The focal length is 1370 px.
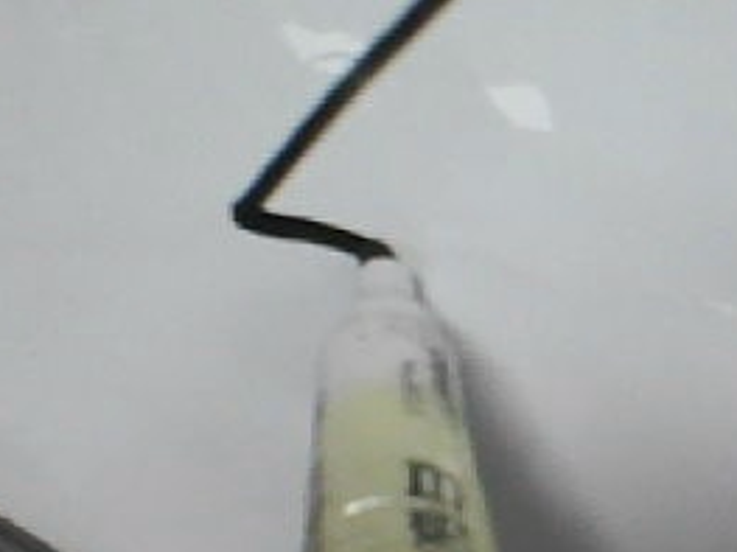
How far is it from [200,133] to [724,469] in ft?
0.269

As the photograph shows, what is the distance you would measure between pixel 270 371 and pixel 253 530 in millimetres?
24

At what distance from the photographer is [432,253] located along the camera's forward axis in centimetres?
16.5

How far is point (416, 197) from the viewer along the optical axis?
16.5cm

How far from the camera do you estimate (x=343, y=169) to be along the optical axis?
0.171 meters

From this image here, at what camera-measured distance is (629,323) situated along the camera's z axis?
0.495 ft

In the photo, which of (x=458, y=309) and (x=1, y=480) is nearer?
(x=458, y=309)

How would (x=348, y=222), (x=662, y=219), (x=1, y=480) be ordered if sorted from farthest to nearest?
(x=1, y=480) > (x=348, y=222) > (x=662, y=219)

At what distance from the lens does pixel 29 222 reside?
0.680 ft

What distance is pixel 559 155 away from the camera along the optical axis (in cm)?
15.3

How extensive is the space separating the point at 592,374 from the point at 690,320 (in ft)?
0.046

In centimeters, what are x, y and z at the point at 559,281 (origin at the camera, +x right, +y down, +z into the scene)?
(2.2, 0.1, 15.6)

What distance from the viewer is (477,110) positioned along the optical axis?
0.158m

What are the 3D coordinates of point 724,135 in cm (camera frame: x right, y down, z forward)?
(3.7, -1.4, 14.1)

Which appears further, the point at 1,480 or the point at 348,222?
the point at 1,480

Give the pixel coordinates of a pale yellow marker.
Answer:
(410, 497)

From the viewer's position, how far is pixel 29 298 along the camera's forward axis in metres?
0.210

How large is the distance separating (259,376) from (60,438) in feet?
0.140
